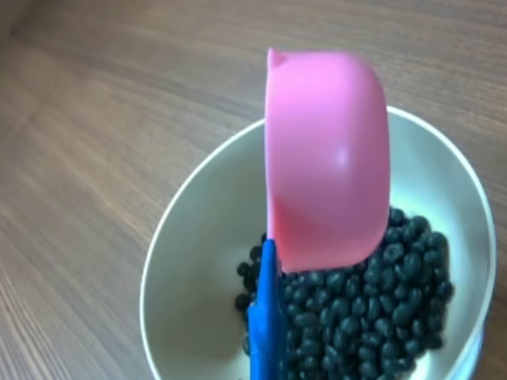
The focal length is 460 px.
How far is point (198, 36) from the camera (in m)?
0.492
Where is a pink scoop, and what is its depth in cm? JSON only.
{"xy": [325, 128], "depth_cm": 12.0}
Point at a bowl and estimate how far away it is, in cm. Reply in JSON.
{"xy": [212, 227], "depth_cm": 26.8}
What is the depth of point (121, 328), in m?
0.373
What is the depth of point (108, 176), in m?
0.462
